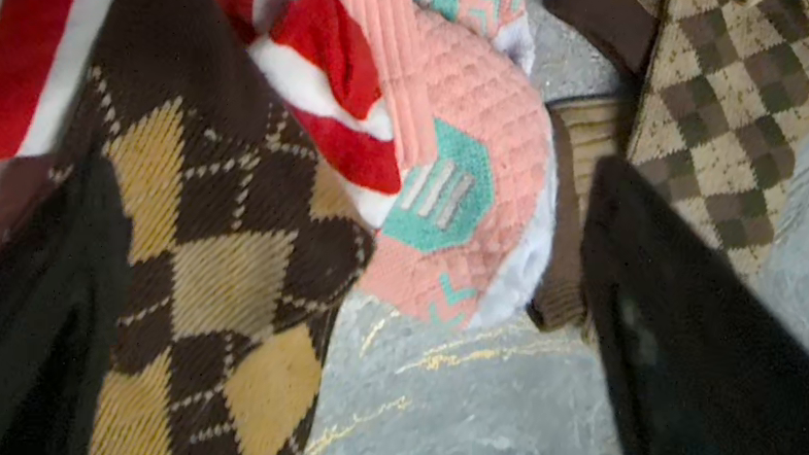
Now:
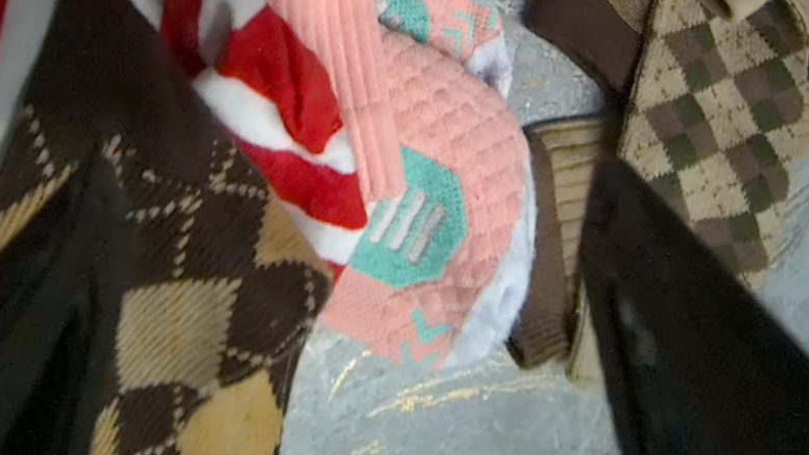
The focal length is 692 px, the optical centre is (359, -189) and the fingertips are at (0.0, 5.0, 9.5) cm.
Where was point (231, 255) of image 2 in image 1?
[287, 209]
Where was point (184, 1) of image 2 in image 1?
out of view
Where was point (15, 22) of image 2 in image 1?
out of view
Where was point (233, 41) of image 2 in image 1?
[288, 11]
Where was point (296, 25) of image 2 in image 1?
out of view
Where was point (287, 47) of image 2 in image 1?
[337, 18]
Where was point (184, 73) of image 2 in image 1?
[240, 40]
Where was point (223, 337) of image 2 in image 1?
[279, 285]
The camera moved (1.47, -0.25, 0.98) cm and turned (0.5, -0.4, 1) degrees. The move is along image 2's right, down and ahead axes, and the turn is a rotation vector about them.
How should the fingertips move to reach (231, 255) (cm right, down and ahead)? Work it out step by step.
Same point in image 1: (287, 209)
Lens distortion: small
With the camera's turn undone = (287, 209) rotated by (-0.5, 0.4, -1) degrees = (299, 218)
Disparity in x = 299 − 231 = 68 px
Pixels from centre = 299 − 359 = -60 px
Depth = (focal length × move right − pixels from centre × move ahead) / disparity = (692 × 1.47 − (-60) × 0.98) / 68 = (1017.24 − (-58.8)) / 68 = 1076.04 / 68 = 15.8 cm
Right of the camera ≈ -3.0 cm
Down from the camera ≈ 9.5 cm
From the fingertips = (right, down, depth) − fingertips = (-3.0, 9.5, 15.8) − (0.0, 5.0, 9.5) = (-3.0, 4.5, 6.3) cm
If I closed now, would that point be between the fingertips? no
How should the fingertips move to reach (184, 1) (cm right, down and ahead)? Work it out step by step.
Same point in image 1: out of view, so can't triangulate
Depth by eye ≈ 17.9 cm
Right of the camera ≈ -4.5 cm
Down from the camera ≈ 4.6 cm
From the fingertips = (right, down, depth) − fingertips = (-4.5, 4.6, 17.9) − (0.0, 5.0, 9.5) = (-4.5, -0.4, 8.4) cm
If I closed now, would that point be between the fingertips? no
